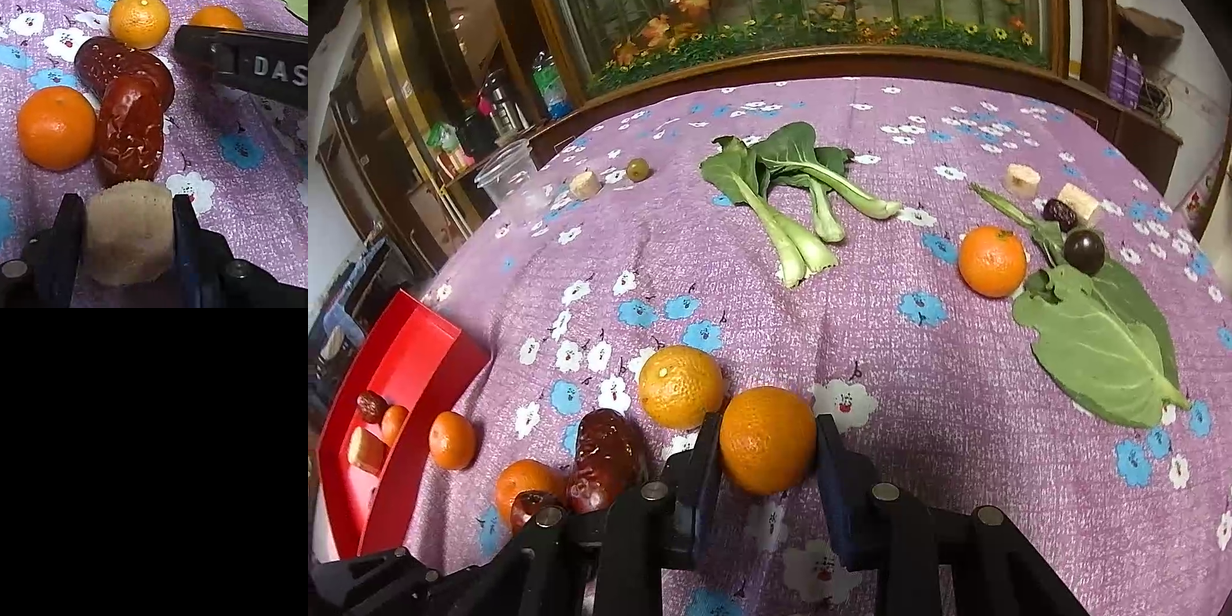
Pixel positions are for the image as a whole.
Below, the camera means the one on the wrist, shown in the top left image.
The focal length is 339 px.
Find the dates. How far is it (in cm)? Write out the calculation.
Pixel: (130, 125)
Edges: (96, 130), (162, 130)
Span in the image = 162 - 96 = 66 px
Physical span ≈ 2.5 cm
Distance = focal length · physical span / span in the image = 339 · 2.5 / 66 = 12.8 cm
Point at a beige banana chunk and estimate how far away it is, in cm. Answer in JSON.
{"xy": [129, 231], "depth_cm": 9.9}
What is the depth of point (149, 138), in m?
0.123
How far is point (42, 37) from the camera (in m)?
0.183
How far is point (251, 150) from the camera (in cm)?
16.1
